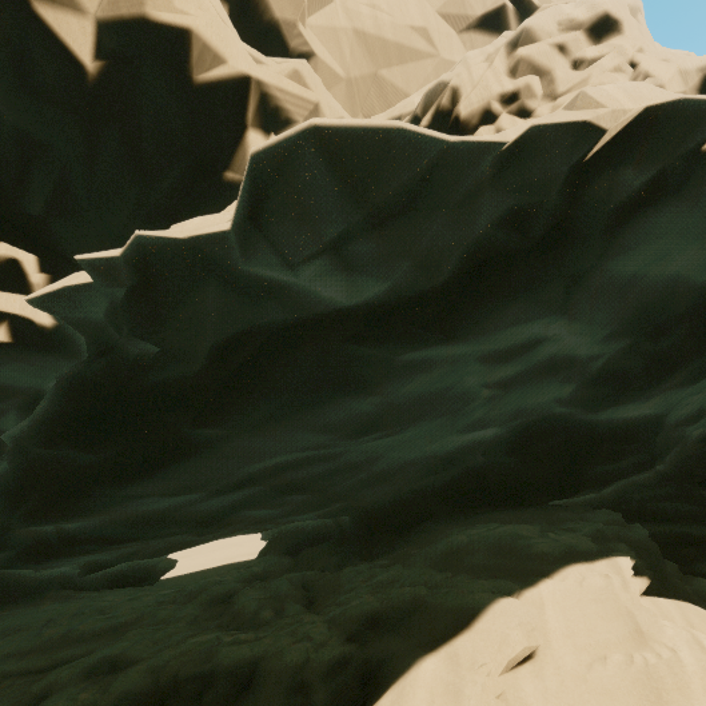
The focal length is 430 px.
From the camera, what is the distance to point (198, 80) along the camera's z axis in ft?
28.5

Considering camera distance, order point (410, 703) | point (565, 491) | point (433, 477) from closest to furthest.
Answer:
point (410, 703) < point (565, 491) < point (433, 477)

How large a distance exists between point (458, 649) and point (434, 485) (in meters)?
7.68

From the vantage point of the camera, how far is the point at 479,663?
5272 mm

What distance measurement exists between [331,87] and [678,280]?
12.7 metres

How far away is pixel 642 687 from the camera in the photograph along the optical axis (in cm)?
472

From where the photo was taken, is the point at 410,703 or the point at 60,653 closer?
the point at 410,703

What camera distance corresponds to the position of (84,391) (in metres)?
4.90

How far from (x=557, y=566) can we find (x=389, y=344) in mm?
4901

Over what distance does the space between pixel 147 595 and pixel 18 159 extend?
11.2 meters

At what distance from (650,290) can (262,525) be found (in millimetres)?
9573

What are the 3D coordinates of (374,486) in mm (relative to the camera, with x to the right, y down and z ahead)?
(530, 3404, 10940)

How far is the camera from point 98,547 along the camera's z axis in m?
6.96

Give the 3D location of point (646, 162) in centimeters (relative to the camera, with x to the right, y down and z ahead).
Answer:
(322, -210, 475)

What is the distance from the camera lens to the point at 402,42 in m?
16.2

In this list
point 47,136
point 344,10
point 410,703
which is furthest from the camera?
point 344,10

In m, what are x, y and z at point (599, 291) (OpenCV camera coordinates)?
(3.56, -0.89, 6.24)

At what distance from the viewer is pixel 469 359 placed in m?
6.63

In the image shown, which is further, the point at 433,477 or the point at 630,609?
the point at 433,477

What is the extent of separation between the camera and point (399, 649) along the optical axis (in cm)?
609

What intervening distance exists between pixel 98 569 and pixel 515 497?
34.2 feet

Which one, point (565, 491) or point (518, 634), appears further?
point (565, 491)

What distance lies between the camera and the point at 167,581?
6331 cm
